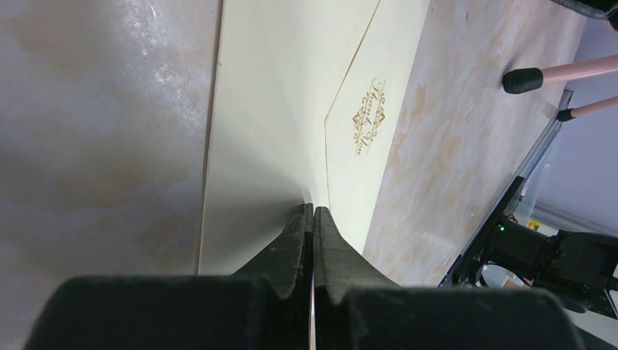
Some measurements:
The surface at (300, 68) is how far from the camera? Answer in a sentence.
In camera coordinates, the surface at (300, 68) has a depth of 4.7 in.
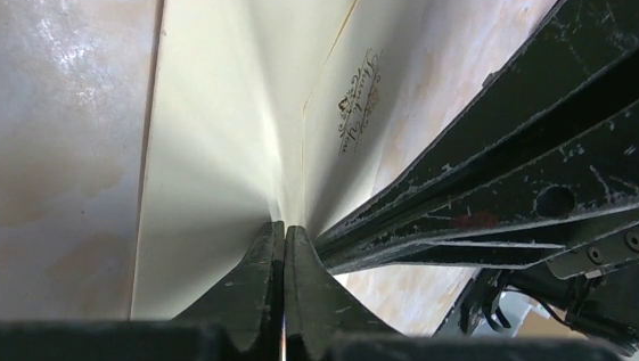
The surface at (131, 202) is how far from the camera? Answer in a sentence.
In camera coordinates, the surface at (131, 202) has a depth of 4.0 in.
